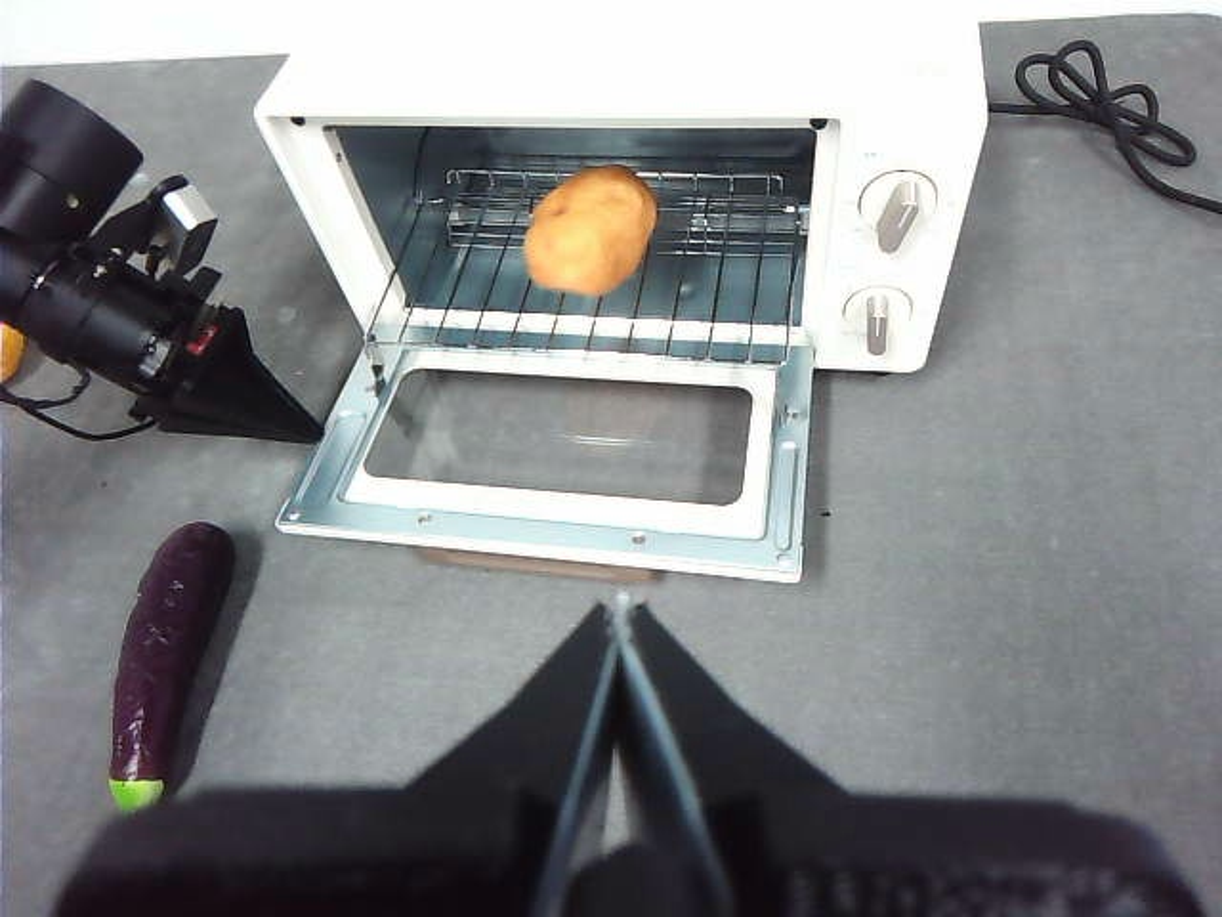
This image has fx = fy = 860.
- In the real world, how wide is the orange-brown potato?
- Approx. 6.9 centimeters.
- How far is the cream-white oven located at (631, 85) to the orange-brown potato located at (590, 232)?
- Approx. 8.3 centimeters.
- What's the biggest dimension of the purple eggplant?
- Approx. 15.3 centimeters.
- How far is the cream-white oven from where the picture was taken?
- Approx. 42.0 centimeters.
